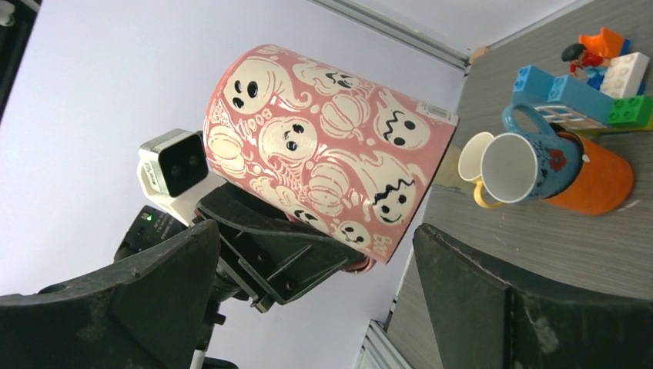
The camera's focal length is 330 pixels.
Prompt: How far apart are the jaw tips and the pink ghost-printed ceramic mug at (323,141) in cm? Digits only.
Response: 3.9

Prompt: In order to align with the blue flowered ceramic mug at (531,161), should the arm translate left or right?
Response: right

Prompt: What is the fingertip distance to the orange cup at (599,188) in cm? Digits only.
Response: 39.4

